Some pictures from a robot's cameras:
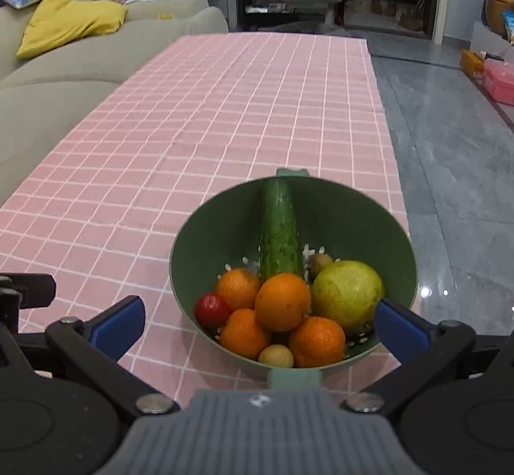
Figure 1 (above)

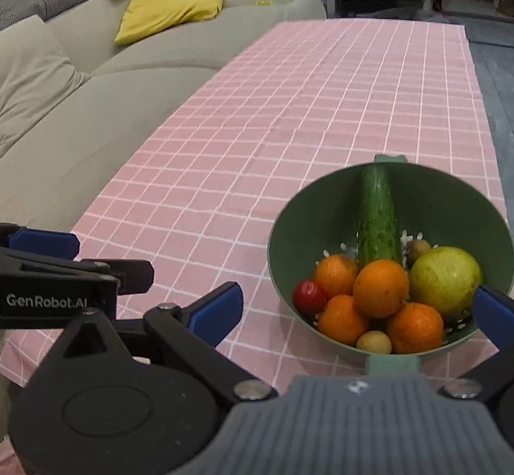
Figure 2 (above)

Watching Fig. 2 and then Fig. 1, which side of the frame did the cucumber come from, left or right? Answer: right
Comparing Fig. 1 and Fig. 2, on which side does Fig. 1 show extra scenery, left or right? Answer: right
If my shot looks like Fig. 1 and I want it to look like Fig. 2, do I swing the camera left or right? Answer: left
